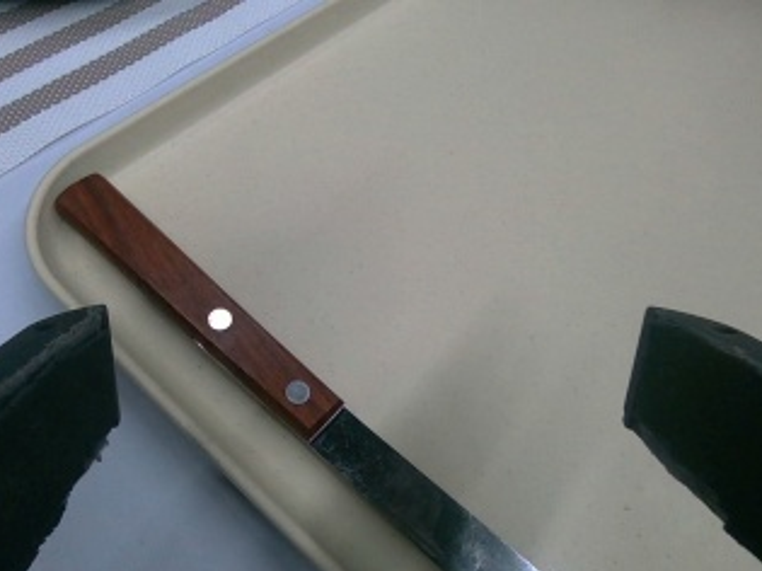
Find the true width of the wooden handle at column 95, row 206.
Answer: 1.4 cm.
